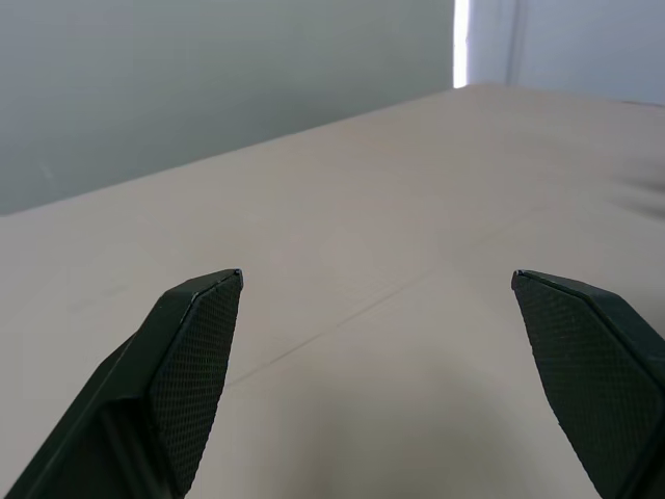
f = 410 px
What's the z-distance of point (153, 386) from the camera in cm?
About 5.8 cm

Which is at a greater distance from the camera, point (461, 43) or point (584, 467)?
Point (461, 43)

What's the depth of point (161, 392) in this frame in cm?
About 6.0 cm

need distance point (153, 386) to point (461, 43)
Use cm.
About 100.4 cm

